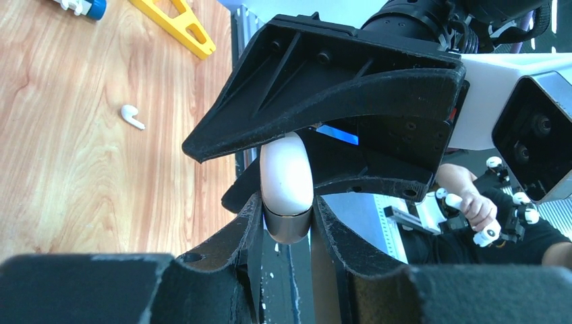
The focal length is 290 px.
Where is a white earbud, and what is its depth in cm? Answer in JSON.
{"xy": [129, 111], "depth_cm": 32.7}
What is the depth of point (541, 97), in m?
0.12
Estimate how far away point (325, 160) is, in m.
0.18
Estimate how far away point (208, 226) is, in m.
0.36
